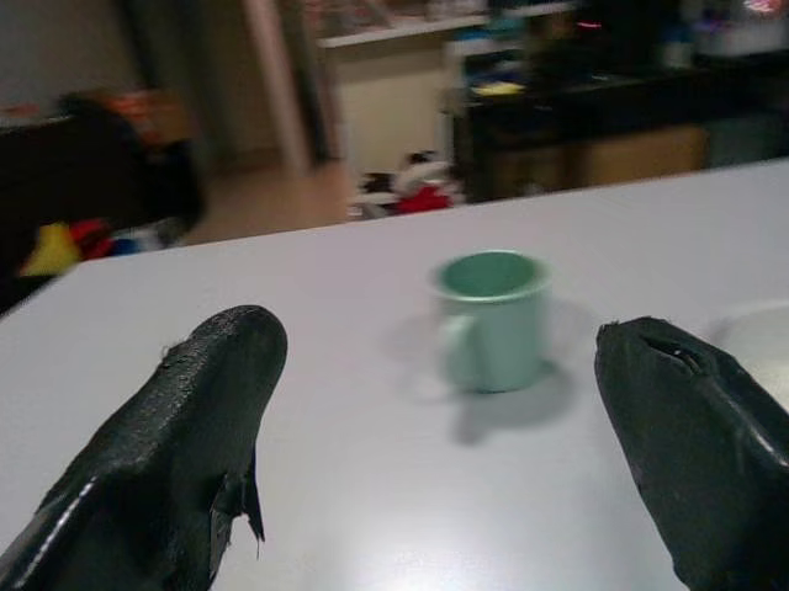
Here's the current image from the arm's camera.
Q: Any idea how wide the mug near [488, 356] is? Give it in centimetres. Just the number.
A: 7.3
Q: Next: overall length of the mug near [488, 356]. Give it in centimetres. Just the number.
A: 10.6
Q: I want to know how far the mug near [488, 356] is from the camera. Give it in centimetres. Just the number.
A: 35.1
